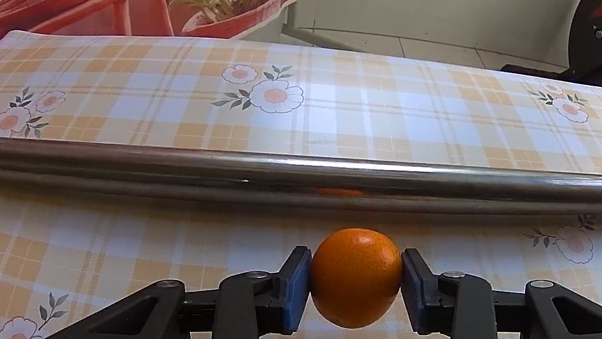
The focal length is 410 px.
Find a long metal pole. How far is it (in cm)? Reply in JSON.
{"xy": [155, 172], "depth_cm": 19.2}
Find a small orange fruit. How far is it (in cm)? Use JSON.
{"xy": [356, 269], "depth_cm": 12.8}
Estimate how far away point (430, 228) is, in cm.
22.3
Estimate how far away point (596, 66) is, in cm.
107.4
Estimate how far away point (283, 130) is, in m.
0.260
